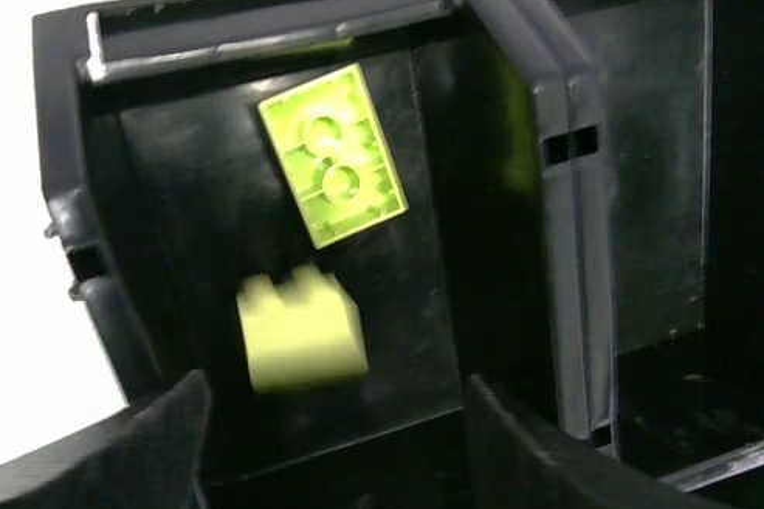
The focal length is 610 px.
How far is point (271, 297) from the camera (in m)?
0.179
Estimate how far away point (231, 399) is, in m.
0.229
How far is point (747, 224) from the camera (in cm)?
24.1
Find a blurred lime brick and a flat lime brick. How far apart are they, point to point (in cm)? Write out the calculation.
Blurred lime brick: pixel (302, 334), depth ≈ 16.7 cm
Flat lime brick: pixel (333, 154), depth ≈ 18.5 cm
Offset in the image plane ≈ 5.5 cm
Depth offset = 18.5 - 16.7 = 1.8 cm
Total distance = √(offset in the image plane² + depth offset²) = √(5.5² + 1.8²) = 5.8 cm
